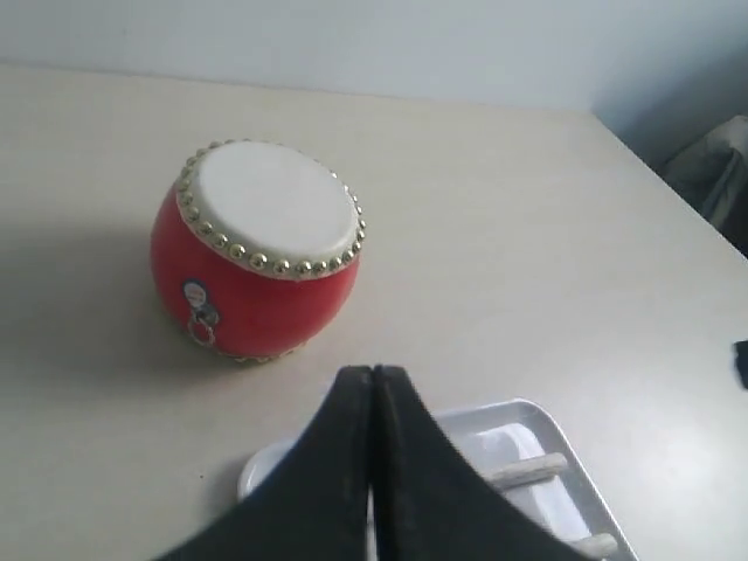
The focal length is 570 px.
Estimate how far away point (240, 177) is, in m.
0.363
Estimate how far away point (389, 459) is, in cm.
8.3
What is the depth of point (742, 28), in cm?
103.5
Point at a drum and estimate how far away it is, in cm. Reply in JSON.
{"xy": [258, 234], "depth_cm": 33.4}
